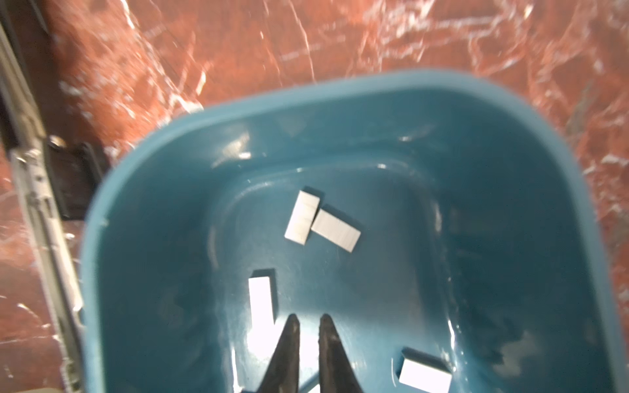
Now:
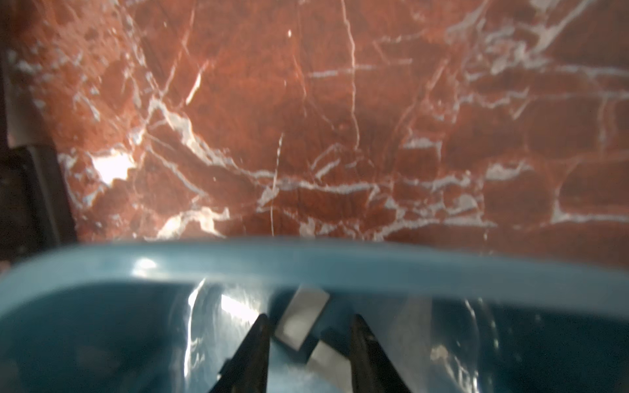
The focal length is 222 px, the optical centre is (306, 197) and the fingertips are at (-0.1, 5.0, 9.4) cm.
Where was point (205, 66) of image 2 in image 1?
[207, 66]
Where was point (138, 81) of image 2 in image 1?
[160, 85]
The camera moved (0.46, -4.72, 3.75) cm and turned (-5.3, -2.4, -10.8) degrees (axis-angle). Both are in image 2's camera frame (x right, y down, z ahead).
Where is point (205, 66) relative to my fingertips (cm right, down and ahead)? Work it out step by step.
In image 1: (207, 66)
Lens distortion: small, but non-square pixels can throw off triangulation
Estimated depth ~ 10.0 cm
Right of the camera ~ -4.5 cm
Down from the camera ~ -5.5 cm
Offset = (right, down, depth) - fingertips = (-4.5, -5.5, 10.0) - (-0.1, 5.0, 9.4) = (-4.4, -10.5, 0.6) cm
Is that point where the fingertips would close? no
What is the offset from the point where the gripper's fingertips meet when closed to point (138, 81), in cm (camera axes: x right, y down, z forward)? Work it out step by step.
In image 1: (160, 85)
Lens distortion: small
Without the rotation = (160, 85) rotated by (5.3, 2.4, 10.8) degrees = (191, 35)
Parallax in x = 191 - 138 = 53 px
Pixels from centre = 191 - 306 = -115 px
Depth = (focal length * move right - pixels from centre * move ahead) / parallax = (222 * 0.46 - (-115) * 3.75) / 53 = (102.12 - (-431.25)) / 53 = 533.37 / 53 = 10.1 cm
Right of the camera ~ -7.6 cm
Down from the camera ~ -5.0 cm
Offset = (right, down, depth) - fingertips = (-7.6, -5.0, 10.1) - (-0.1, 5.0, 9.4) = (-7.5, -10.0, 0.7) cm
Is that point where the fingertips would close? no
